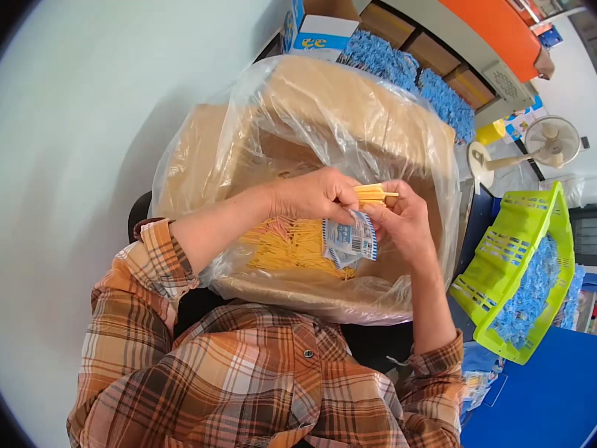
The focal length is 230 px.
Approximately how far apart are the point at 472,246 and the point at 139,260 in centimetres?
63.4

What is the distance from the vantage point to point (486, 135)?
1.15 m

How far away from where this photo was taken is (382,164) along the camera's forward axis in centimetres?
36.5

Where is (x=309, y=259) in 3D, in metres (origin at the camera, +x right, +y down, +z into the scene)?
(0.026, 0.083, 0.543)

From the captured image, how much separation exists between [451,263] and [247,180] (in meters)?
0.37

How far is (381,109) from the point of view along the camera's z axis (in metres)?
0.33

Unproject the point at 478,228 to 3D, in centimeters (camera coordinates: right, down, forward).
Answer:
(44.3, 0.9, 43.9)

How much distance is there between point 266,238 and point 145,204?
28.7 cm

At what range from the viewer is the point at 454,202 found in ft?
1.06

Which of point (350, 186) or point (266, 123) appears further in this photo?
point (266, 123)

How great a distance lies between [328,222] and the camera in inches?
13.62

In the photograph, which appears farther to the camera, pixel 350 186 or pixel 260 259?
pixel 260 259

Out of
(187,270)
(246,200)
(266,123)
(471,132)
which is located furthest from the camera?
(471,132)

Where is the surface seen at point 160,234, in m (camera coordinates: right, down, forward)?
(-0.151, 0.011, 0.218)

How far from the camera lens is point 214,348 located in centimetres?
19.8

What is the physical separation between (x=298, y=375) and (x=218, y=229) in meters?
0.18

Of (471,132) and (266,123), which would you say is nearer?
(266,123)

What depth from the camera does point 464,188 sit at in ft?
1.49

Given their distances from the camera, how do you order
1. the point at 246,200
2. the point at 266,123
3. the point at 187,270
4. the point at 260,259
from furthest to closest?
the point at 260,259 → the point at 266,123 → the point at 246,200 → the point at 187,270

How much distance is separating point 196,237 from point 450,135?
1.603 feet

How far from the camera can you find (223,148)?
0.942 feet

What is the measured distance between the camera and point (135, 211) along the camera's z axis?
0.33m

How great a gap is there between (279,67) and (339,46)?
0.69 metres
